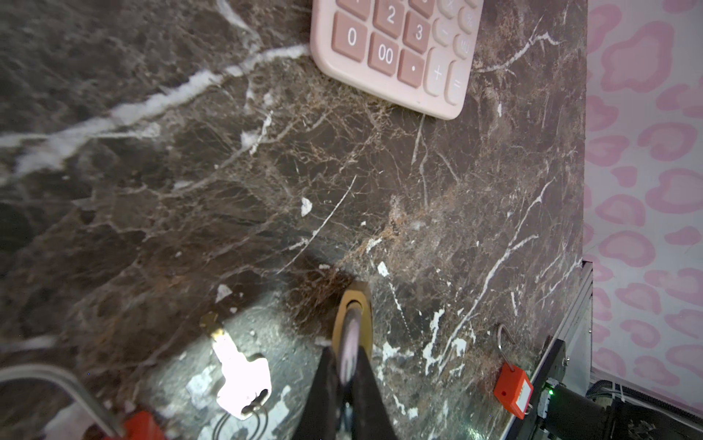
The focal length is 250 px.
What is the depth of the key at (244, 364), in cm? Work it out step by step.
Real span ≈ 2.1 cm
Opposite edges: (221, 368), (267, 361)
Span in pixels = √((267 - 221)² + (368 - 361)²) = 47 px
Depth = focal length · real span / span in pixels = 250 · 2.1 / 47 = 11.2 cm
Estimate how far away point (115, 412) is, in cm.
9.0
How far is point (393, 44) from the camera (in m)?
0.128
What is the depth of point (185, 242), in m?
0.098
